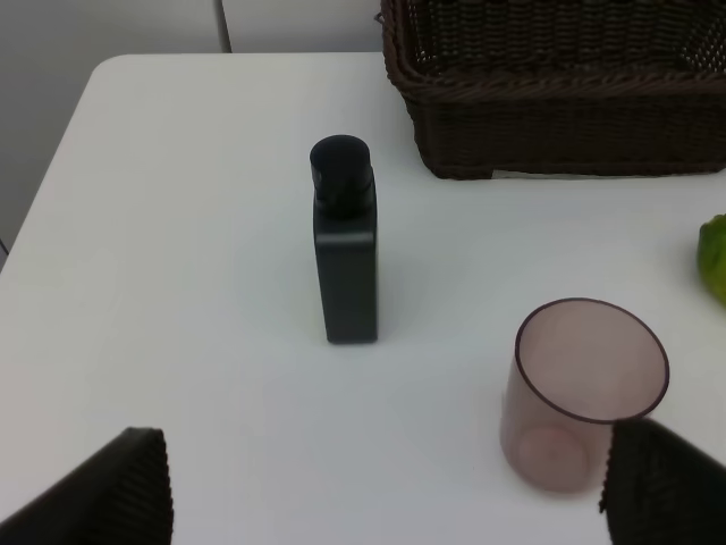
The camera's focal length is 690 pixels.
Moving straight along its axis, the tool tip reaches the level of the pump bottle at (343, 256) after 23.2cm.
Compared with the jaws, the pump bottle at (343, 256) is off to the left.
